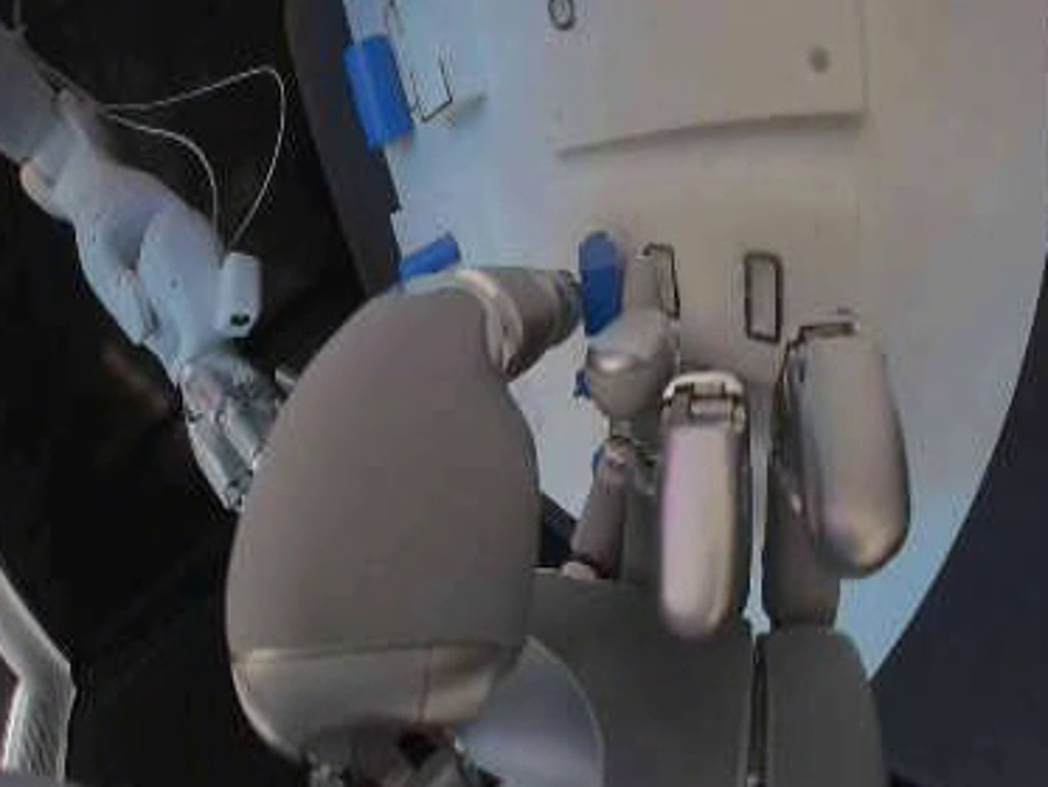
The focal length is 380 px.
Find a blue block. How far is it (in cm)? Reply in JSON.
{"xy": [375, 80], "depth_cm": 20.3}
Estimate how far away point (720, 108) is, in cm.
9.0
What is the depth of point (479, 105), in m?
0.172
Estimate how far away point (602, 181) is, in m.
0.138
